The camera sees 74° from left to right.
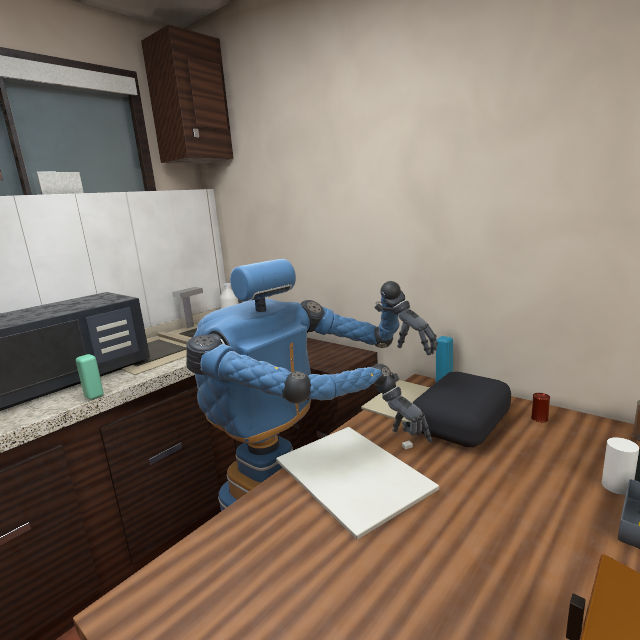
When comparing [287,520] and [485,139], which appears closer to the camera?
[287,520]

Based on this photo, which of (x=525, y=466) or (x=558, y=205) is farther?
(x=558, y=205)

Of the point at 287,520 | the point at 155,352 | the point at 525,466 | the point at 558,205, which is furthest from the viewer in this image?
the point at 155,352

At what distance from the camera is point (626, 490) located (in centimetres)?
112.0

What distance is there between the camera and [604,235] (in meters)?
1.36

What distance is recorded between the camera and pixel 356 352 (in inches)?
82.44

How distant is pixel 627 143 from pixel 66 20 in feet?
7.91

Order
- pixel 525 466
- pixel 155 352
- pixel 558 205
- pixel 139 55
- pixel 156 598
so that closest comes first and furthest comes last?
pixel 156 598
pixel 525 466
pixel 558 205
pixel 155 352
pixel 139 55

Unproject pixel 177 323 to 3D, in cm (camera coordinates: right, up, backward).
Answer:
(-84.5, -2.1, -249.3)

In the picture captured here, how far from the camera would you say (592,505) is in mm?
1094

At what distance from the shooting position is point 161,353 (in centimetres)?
206.2

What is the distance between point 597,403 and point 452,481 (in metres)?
0.69

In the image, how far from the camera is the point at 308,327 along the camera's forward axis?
1618mm

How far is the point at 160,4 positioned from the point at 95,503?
2353mm

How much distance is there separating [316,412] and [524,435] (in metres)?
0.91

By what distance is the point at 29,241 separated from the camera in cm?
188.7

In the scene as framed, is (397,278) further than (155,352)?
No

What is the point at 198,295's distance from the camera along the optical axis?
2594mm

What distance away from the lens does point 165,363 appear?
194.5 cm

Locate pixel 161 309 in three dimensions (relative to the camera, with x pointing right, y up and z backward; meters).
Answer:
(-0.911, 0.060, -2.417)

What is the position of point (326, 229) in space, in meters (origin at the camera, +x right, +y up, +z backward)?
(0.032, 0.451, -2.093)

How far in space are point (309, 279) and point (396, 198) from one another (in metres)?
0.67

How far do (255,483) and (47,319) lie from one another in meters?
1.03
